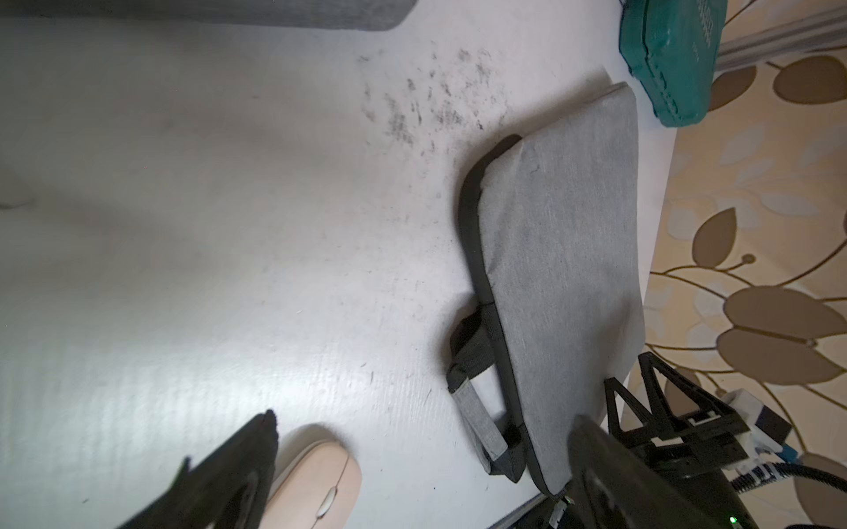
- TCP move to the mouse at <316, 485> (L/R, U/D, F/B): Left: 2 in / down: 4 in / forward: 1 in.
